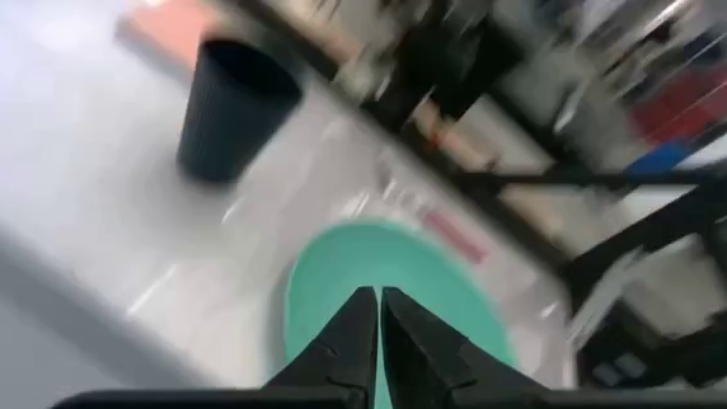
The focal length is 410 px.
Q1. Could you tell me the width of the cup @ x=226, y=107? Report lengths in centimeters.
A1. That'd be about 7.0 centimeters.

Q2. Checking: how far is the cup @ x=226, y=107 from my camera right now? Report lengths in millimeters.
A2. That's 279 millimeters.

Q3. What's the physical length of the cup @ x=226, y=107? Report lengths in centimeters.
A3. 11.0 centimeters, roughly.

